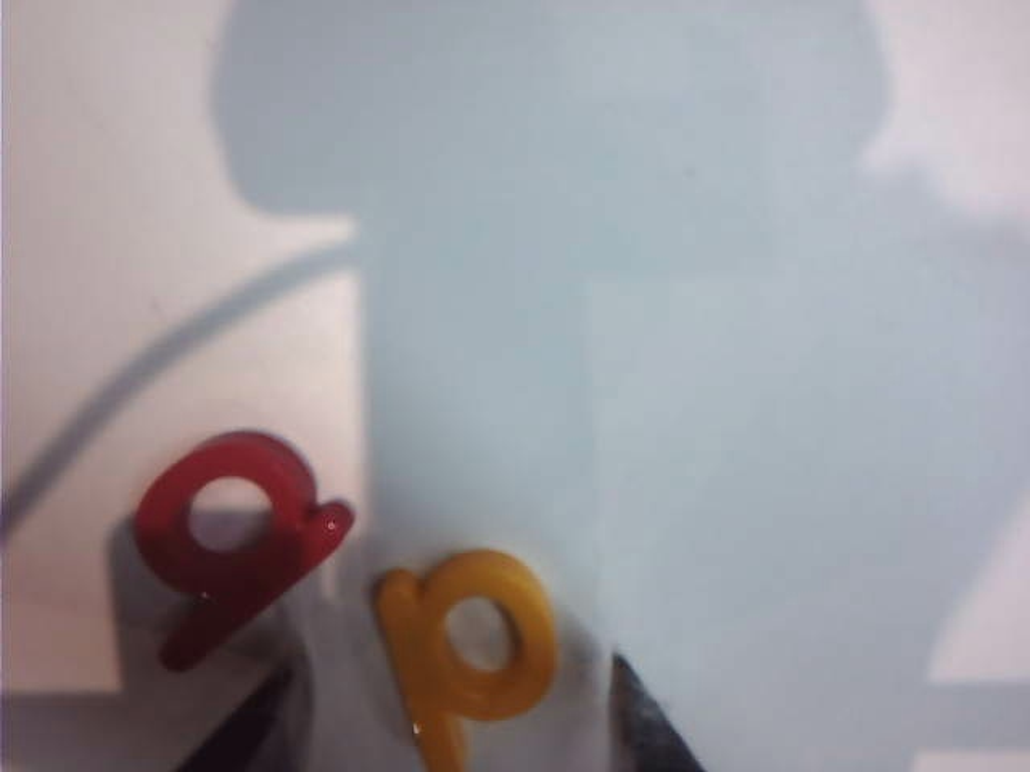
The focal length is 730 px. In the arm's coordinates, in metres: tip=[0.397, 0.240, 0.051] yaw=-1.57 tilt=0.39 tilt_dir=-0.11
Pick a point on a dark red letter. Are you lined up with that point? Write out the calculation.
Dark red letter: pixel (232, 539)
Where the gripper would land: (459, 639)
Offset right in the picture ≈ -0.031 m
Offset up in the picture ≈ 0.014 m
Picture right, in the arm's axes = (cos(yaw), sin(yaw)) = (cos(-1.57), sin(-1.57)) = (0.001, -1.000)
Picture up, in the arm's axes = (-sin(yaw), cos(yaw)) = (1.000, 0.001)
Move = offset right · picture right + offset up · picture up = -0.031 · (0.001, -1.000) + 0.014 · (1.000, 0.001) = (0.014, 0.031) m
New position = tip + move = (0.397, 0.240) + (0.014, 0.031) = (0.411, 0.271) m
Distance to move = √(0.014² + 0.031²) = 0.034 m
Lined up (within 0.02 m)? 0.034 ≥ 0.02, so no
